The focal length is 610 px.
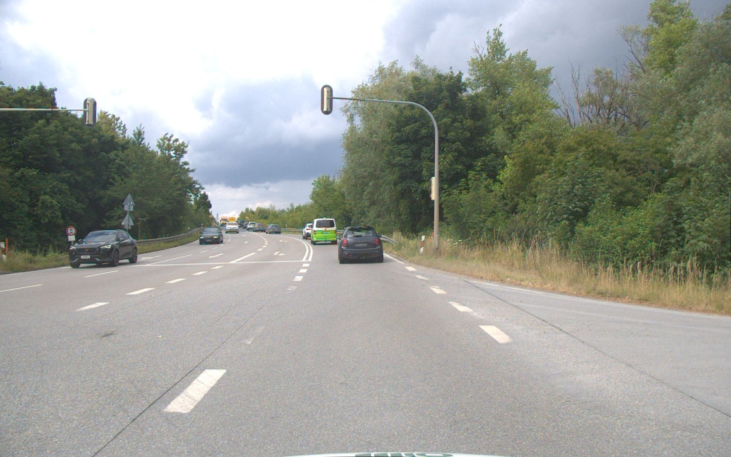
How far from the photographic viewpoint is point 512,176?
31.0m

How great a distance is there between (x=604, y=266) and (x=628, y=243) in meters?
0.80

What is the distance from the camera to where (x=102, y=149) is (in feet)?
184

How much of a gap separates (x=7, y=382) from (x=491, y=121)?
33212 mm

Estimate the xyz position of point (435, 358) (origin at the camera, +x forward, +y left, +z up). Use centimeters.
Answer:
(720, -75, -149)

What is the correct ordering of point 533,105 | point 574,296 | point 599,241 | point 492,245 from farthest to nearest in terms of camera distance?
point 533,105, point 492,245, point 599,241, point 574,296

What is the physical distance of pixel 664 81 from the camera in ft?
100

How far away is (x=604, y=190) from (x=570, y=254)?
21.9 feet

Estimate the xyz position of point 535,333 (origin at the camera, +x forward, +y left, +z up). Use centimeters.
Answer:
(894, -238, -150)

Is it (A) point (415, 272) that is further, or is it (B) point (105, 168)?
(B) point (105, 168)

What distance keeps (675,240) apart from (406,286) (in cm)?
691

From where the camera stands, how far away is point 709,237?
14.4 m

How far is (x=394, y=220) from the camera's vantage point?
4626 cm

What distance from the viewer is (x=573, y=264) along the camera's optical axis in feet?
56.4

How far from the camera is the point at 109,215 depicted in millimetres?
53445

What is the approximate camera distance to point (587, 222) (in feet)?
63.9

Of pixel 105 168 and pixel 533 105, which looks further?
pixel 105 168

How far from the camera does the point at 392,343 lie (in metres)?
8.02

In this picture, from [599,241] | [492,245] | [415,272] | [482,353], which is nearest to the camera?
[482,353]

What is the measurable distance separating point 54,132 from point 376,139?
28.4m

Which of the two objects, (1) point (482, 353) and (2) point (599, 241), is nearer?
(1) point (482, 353)

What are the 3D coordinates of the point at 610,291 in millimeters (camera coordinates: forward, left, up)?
(14004, -5435, -1449)

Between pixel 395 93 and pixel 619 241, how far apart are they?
97.0ft
